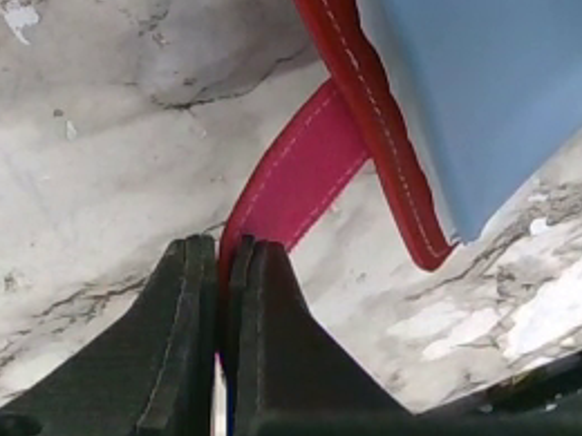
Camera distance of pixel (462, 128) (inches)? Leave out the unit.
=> 6.7
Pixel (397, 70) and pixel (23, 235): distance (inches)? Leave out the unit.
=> 3.4
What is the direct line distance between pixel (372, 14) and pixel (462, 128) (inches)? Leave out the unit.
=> 1.4
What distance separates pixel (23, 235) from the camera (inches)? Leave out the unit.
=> 7.4
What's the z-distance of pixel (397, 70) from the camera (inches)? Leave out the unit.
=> 6.1
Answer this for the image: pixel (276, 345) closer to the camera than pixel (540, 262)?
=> yes
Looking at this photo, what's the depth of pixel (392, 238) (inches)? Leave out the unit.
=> 9.3
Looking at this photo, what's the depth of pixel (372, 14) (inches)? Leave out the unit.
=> 5.7
